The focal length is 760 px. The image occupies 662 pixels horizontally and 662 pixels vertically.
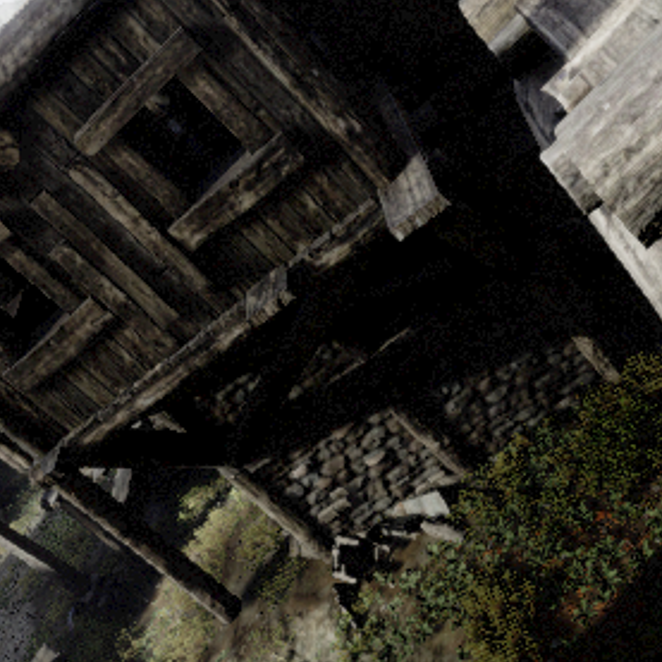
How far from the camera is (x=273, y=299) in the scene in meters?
6.57

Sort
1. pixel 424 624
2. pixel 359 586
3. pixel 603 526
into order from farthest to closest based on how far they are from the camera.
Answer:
pixel 359 586, pixel 424 624, pixel 603 526

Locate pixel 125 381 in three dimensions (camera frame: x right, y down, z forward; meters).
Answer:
(-2.06, 0.46, 7.49)

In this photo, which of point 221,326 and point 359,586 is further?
point 359,586

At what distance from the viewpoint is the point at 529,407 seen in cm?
1077

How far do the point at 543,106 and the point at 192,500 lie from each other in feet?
47.1

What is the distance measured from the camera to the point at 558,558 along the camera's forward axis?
30.4ft

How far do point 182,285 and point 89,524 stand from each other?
9728 millimetres

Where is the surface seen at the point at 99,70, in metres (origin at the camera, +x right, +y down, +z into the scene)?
(-1.89, -2.12, 5.87)

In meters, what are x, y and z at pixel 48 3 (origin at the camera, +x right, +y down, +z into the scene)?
(-2.19, -2.54, 5.52)

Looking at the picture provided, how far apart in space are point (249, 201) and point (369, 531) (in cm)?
671

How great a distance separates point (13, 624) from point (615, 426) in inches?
643

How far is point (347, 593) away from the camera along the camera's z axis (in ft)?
37.1

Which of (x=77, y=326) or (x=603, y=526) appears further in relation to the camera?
(x=603, y=526)

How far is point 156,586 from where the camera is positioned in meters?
15.6

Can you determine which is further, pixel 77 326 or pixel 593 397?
pixel 593 397

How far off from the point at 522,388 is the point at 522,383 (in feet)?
0.27

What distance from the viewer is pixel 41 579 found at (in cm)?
1981

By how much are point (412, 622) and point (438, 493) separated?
5.61ft

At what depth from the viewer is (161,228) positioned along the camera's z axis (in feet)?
21.7

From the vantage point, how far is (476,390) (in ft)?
34.6

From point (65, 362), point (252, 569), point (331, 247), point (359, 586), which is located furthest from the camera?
point (252, 569)

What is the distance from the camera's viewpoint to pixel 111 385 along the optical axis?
752cm
